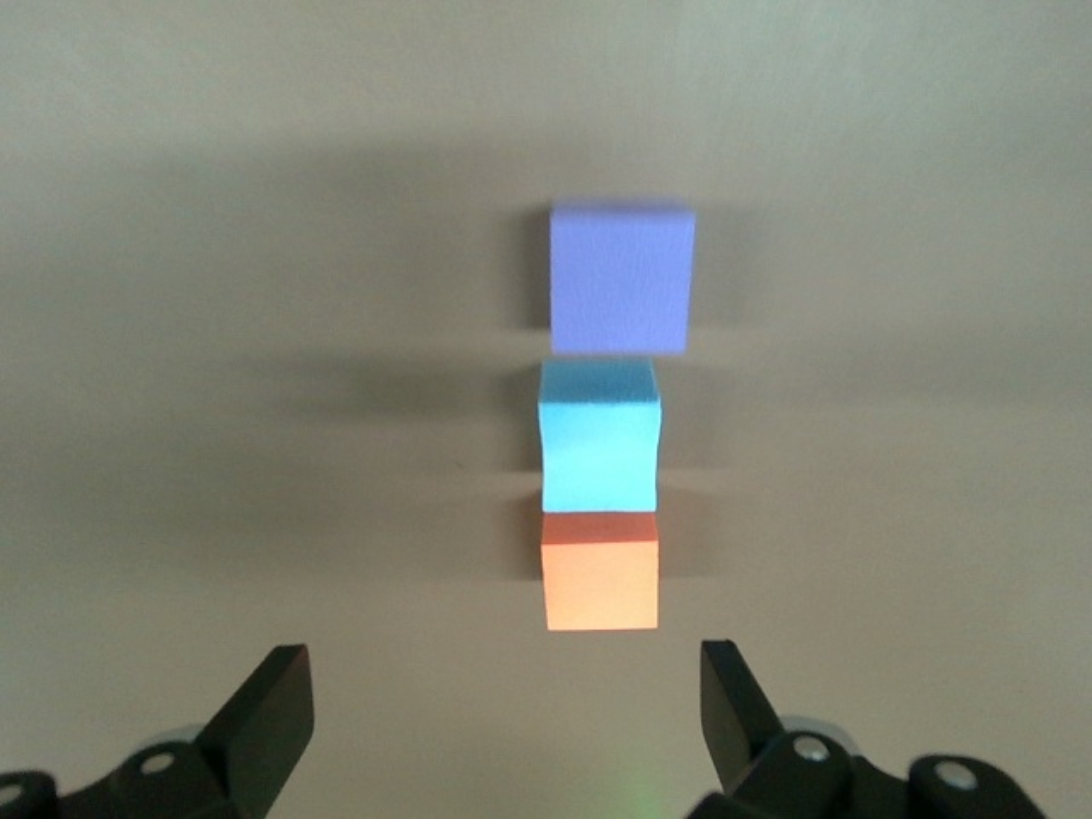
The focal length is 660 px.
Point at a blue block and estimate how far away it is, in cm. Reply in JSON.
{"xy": [601, 413], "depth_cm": 31.6}
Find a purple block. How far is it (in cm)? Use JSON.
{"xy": [620, 256], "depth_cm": 28.1}
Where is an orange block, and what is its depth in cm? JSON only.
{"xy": [601, 555], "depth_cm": 35.5}
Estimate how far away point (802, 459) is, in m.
0.388
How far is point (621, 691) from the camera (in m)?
0.477
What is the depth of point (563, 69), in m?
0.302
